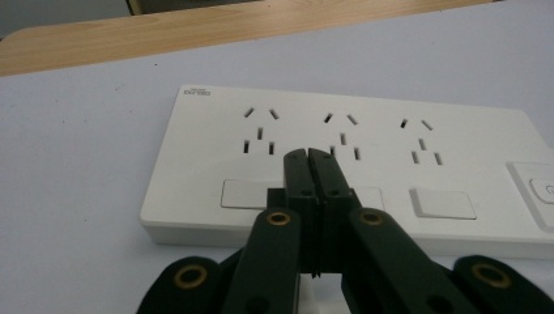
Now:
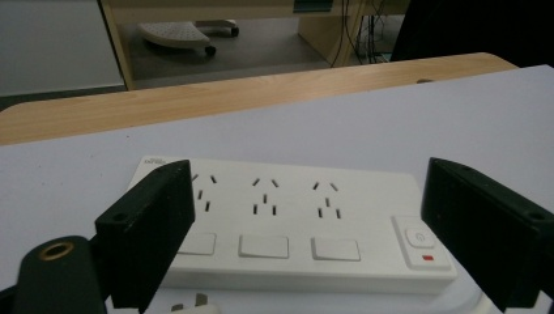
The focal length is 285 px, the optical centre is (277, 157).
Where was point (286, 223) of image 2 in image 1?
[375, 170]
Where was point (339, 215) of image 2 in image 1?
[439, 160]
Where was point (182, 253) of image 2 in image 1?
[248, 207]
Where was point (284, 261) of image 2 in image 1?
hidden
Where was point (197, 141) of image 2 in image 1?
[241, 71]
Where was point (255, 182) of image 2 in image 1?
[327, 118]
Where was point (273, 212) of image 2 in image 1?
[356, 156]
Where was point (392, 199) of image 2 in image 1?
[503, 141]
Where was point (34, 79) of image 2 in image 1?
[40, 17]
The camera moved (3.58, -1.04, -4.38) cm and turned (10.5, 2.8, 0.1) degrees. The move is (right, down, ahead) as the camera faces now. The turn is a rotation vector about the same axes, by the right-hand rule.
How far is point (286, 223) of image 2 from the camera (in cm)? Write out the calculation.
Match in image 1: (375, 170)
Lens distortion: small
Corrected for the turn = (375, 170) rotated by (-10.5, -2.8, -0.1) degrees = (362, 223)
Parallax in x = 362 - 286 = 76 px
Pixels from centre = 362 - 277 = 85 px
Depth = (focal length * move right - pixels from centre * move ahead) / parallax = (285 * 3.58 - 85 * (-4.38)) / 76 = (1020.3 - (-372.3)) / 76 = 1392.6 / 76 = 18.3 cm
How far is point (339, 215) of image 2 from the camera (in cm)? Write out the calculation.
Match in image 1: (439, 160)
Lens distortion: small
Corrected for the turn = (439, 160) rotated by (-10.5, -2.8, -0.1) degrees = (424, 212)
Parallax in x = 424 - 339 = 85 px
Pixels from centre = 424 - 277 = 147 px
Depth = (focal length * move right - pixels from centre * move ahead) / parallax = (285 * 3.58 - 147 * (-4.38)) / 85 = (1020.3 - (-643.86)) / 85 = 1664.16 / 85 = 19.6 cm
